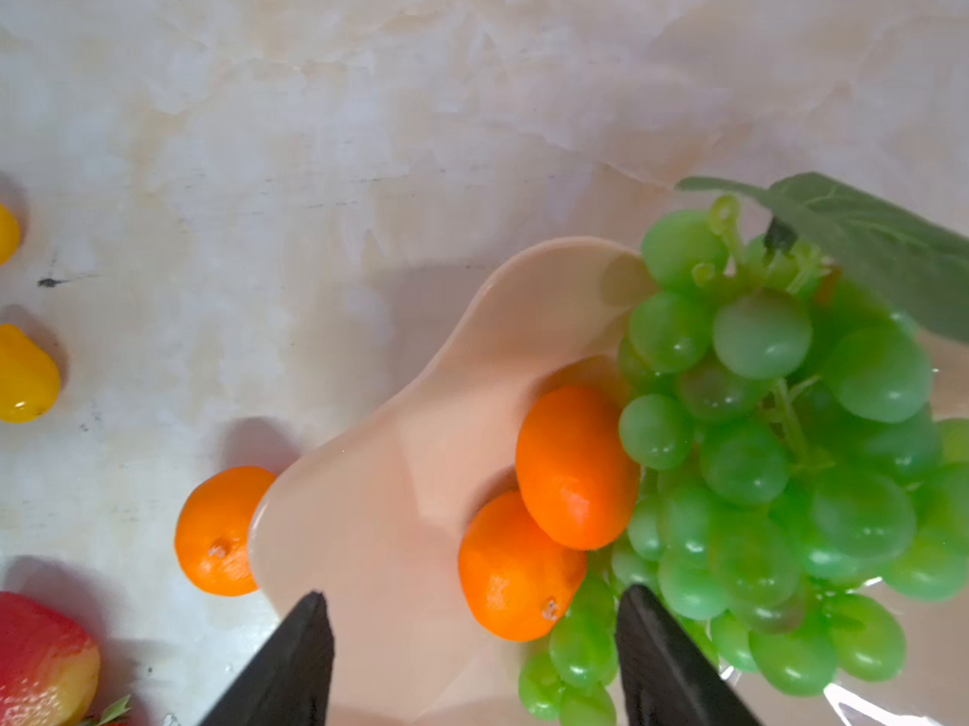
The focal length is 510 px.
Prompt: Is the peach fruit bowl @ 390,492 to your left, gripper-wise? Answer yes or no.
Response: yes

Prompt: how far ahead of the gripper tips is the peach fruit bowl @ 390,492 along its axis
Tell me briefly.
Response: The peach fruit bowl @ 390,492: 6.0 cm.

